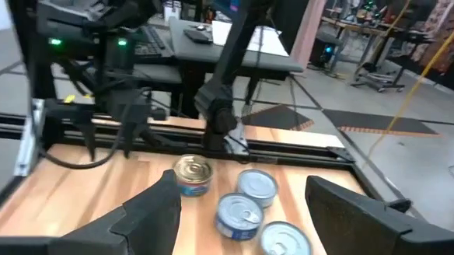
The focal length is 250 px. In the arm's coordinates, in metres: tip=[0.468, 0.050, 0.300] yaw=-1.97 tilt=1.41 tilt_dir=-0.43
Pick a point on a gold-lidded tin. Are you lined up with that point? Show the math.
Gold-lidded tin: pixel (193, 175)
Where the gripper would land if lowered straight down: below the picture
Offset right in the picture ≈ -0.029 m
Offset up in the picture ≈ 0.312 m
Picture right, in the arm's axes = (cos(yaw), sin(yaw)) = (cos(-1.97), sin(-1.97)) = (-0.389, -0.921)
Picture up, in the arm's axes = (-sin(yaw), cos(yaw)) = (0.921, -0.389)
Move = offset right × picture right + offset up × picture up = -0.029 × (-0.389, -0.921) + 0.312 × (0.921, -0.389) = (0.299, -0.095) m
New position = tip + move = (0.468, 0.050) + (0.299, -0.095) = (0.767, -0.045) m
Length of the move = √(0.299² + (-0.095)²) = 0.314 m
Lined up (within 0.02 m)? 0.314 ≥ 0.02, so no
